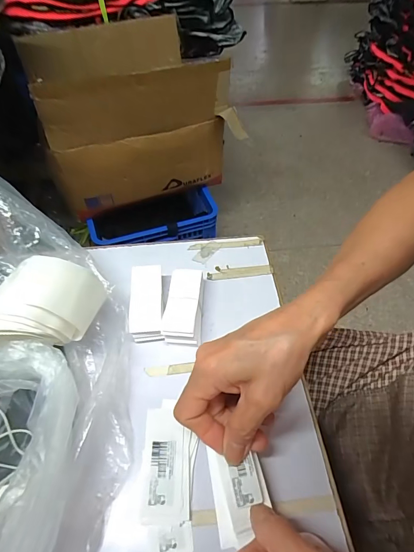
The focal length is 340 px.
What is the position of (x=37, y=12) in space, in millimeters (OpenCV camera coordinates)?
(-552, -860, 1105)

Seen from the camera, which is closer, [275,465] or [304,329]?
[304,329]

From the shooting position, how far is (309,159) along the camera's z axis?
5.882 feet

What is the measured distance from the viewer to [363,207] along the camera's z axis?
1558 mm

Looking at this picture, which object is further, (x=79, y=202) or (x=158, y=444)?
(x=79, y=202)

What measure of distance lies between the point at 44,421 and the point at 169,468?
102mm

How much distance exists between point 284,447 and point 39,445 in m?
0.19

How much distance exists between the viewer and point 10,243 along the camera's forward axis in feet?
1.10

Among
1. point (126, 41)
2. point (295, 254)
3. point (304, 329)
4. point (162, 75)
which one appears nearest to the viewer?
point (304, 329)

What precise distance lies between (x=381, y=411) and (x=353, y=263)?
0.562 ft

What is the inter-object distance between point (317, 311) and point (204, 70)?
2.694 feet

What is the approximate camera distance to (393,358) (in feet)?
1.18

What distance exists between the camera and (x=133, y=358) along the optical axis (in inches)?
12.84

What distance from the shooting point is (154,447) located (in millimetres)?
273

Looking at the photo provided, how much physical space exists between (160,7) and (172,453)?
134.6 cm

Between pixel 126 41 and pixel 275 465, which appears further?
pixel 126 41

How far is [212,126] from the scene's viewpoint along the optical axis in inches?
39.07

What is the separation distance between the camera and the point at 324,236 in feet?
4.59

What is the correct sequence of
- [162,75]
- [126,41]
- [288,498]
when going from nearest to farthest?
1. [288,498]
2. [162,75]
3. [126,41]

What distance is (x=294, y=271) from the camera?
1354mm

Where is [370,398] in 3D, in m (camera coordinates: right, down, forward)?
(0.170, 0.127, 0.353)

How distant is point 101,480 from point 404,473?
25.1 centimetres

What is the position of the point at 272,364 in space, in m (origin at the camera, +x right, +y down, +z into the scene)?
(0.044, 0.059, 0.226)
